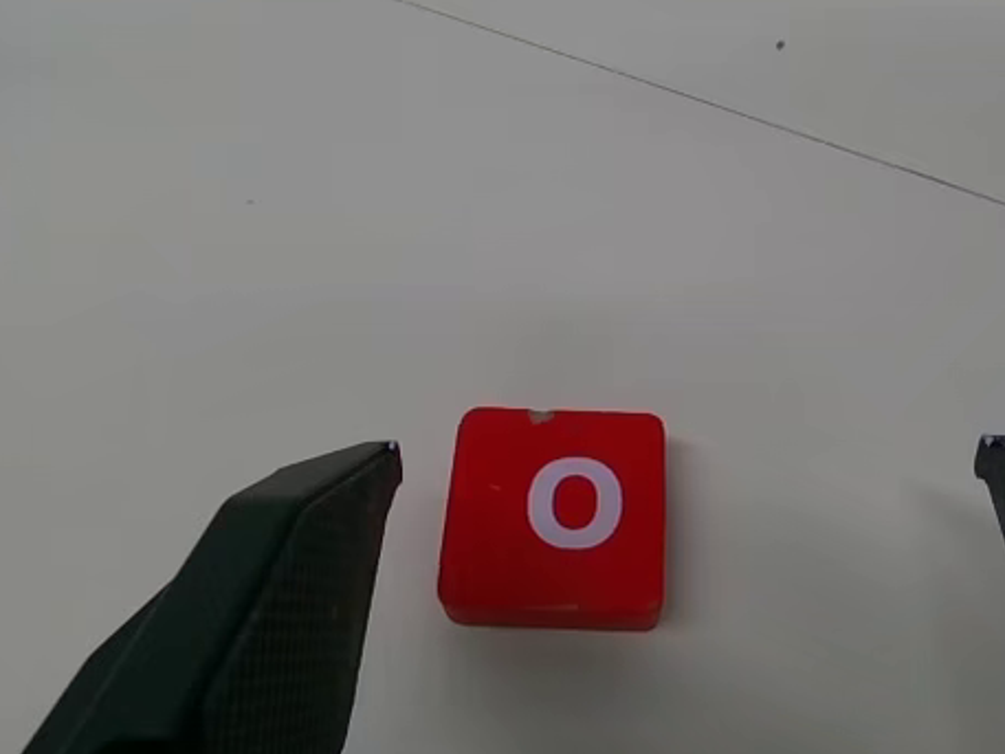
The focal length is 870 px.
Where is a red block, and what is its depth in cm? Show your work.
Position in the image: (557, 497)
Edges: (447, 515), (664, 522)
Size in pixels = √((664 − 447)² + (522 − 515)²) = 217 px
Physical size ≈ 3.0 cm
Distance = focal length × physical size / size in pixels = 870 × 3.0 / 217 = 12.0 cm
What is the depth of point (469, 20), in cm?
20.5
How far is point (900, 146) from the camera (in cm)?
18.6
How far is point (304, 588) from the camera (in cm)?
7.3
